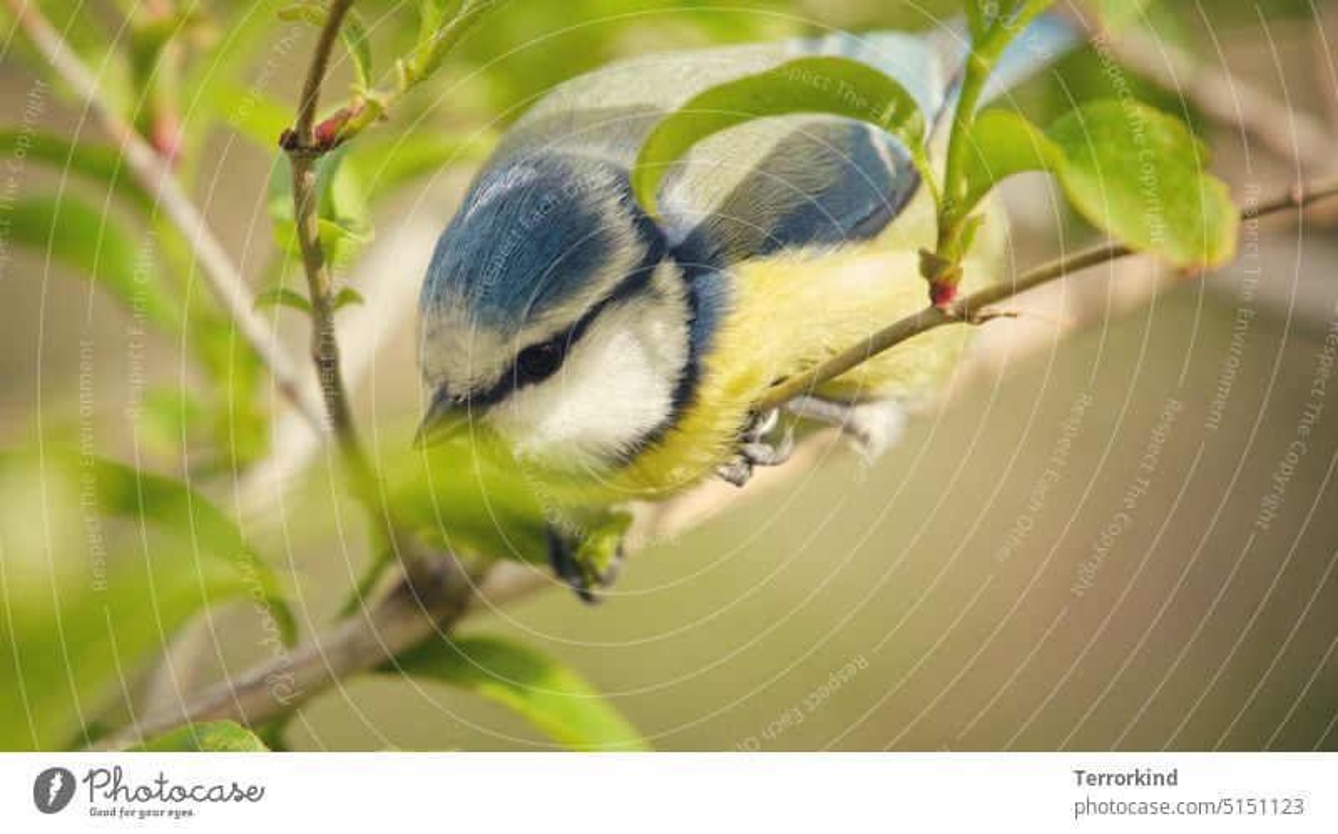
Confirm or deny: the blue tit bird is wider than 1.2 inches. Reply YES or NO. YES.
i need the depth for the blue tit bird 8.2 inches.
